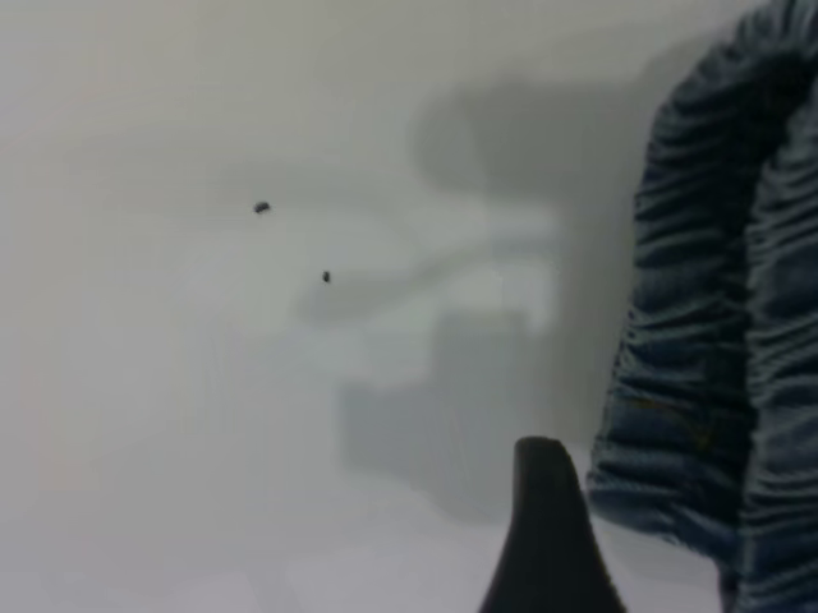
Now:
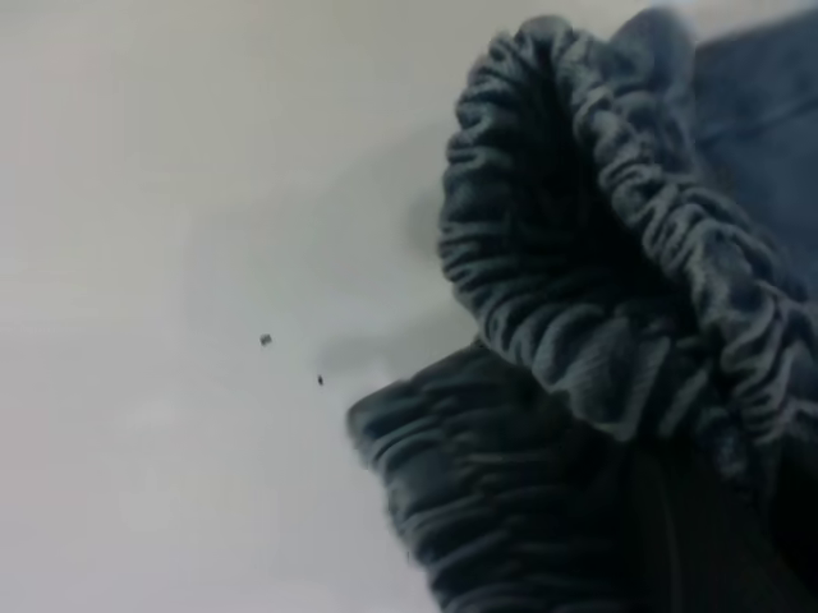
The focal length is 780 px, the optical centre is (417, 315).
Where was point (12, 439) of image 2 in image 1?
out of view
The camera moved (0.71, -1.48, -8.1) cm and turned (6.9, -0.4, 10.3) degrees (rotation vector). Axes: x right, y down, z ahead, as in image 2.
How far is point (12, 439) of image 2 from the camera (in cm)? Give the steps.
In image 1: out of view, so can't triangulate
Depth by eye ≈ 29.0 cm
